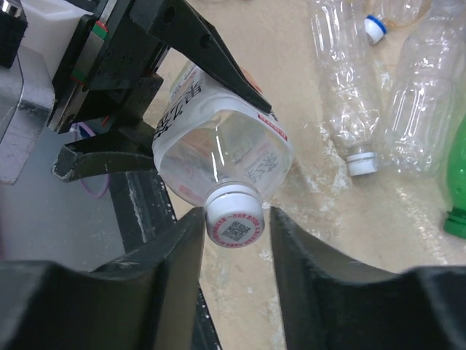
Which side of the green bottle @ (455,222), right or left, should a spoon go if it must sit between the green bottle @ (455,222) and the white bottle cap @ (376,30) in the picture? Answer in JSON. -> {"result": "left"}
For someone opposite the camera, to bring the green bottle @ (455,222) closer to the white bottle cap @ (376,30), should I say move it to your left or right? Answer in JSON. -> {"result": "right"}
